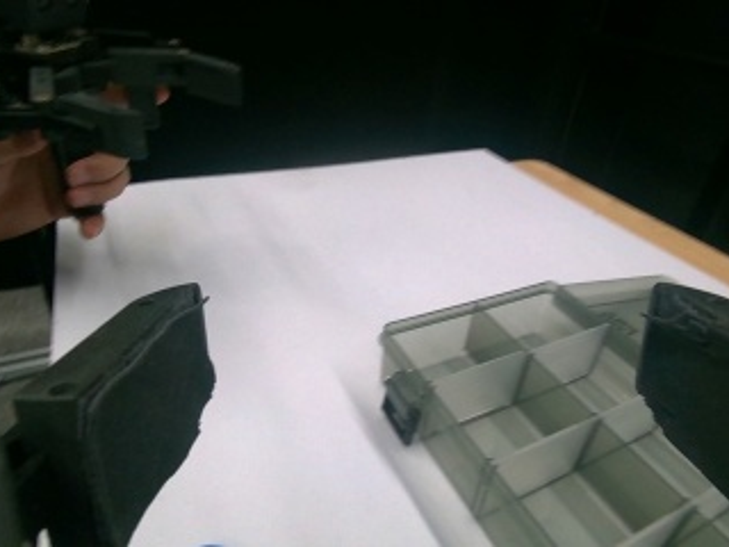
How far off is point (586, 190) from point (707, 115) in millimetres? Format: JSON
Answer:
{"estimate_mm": 918}
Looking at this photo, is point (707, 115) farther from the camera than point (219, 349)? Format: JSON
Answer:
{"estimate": true}
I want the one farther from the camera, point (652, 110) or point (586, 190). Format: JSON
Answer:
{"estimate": "point (652, 110)"}
